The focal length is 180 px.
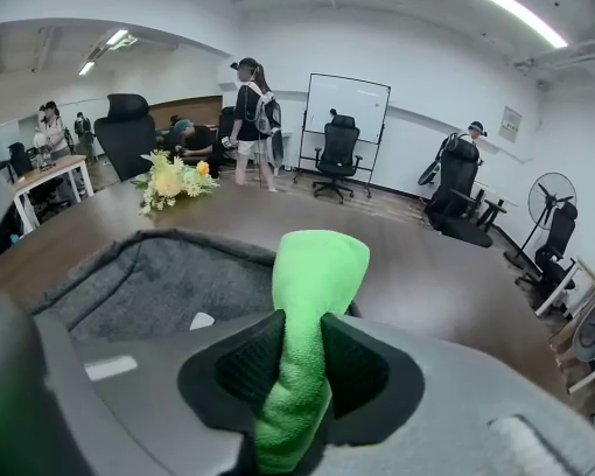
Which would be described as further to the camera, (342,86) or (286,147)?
(286,147)

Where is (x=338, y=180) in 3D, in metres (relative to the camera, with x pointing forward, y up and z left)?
(2.632, 0.906, -0.649)

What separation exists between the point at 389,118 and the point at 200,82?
3550 mm

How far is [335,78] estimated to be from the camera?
1.90 meters

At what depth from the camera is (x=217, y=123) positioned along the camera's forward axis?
294.9 centimetres

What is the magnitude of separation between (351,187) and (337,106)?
4.115ft

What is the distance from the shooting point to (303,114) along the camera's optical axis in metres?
2.37

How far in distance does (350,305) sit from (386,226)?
0.978 ft

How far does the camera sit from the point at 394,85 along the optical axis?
1.80m

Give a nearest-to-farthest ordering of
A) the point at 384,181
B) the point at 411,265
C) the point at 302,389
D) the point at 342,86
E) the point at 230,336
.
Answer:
the point at 230,336 < the point at 302,389 < the point at 411,265 < the point at 342,86 < the point at 384,181

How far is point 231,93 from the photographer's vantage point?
2.55m

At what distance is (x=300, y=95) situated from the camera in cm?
228.0

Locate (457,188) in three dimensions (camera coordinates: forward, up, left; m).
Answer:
(1.121, 0.399, -1.342)

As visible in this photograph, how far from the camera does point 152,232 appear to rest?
17.8cm

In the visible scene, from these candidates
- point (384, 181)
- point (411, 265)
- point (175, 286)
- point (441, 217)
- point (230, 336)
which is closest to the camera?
point (230, 336)

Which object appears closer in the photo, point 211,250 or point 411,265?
point 211,250

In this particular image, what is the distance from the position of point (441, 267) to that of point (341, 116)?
8.332 feet

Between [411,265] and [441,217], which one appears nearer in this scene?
[411,265]

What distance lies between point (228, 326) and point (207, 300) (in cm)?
9.8

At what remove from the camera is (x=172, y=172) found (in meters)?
0.35

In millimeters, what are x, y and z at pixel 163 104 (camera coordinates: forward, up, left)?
(2874, 3007, 3131)

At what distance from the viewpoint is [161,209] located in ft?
1.12

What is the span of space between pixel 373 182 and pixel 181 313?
10.059 ft
